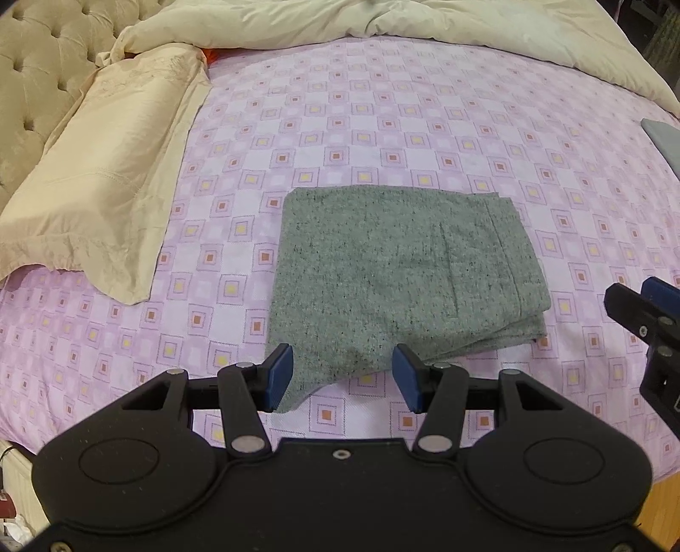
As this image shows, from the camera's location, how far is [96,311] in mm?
335

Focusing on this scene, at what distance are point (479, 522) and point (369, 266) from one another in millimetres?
277

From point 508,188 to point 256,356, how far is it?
0.372 m

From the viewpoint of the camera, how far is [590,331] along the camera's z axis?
0.925 ft

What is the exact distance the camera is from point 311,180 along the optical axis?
39.4 centimetres

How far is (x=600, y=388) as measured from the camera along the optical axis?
0.831 ft

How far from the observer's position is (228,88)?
1.776 ft

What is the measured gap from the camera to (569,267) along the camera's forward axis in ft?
1.041

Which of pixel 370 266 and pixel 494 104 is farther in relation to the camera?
pixel 494 104

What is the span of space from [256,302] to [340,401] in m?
0.136

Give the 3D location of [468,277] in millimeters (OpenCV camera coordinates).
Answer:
(124, 5, 300)

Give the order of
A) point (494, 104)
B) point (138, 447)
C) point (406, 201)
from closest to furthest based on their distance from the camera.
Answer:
point (138, 447) < point (406, 201) < point (494, 104)

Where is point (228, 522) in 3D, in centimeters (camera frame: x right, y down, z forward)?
(-1.9, 4.1, 3.8)

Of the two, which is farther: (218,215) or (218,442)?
(218,215)

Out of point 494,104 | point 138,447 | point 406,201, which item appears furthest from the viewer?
point 494,104

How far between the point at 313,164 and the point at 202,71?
0.468 m

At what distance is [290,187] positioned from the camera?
391mm

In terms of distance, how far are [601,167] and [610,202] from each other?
88 millimetres

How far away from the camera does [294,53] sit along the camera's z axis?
1.944ft

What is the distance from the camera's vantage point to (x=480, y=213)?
327 mm

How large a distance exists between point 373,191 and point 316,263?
0.106m

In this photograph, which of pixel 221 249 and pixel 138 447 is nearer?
pixel 138 447

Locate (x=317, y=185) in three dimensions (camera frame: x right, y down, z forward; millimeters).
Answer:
(-34, -110, 390)
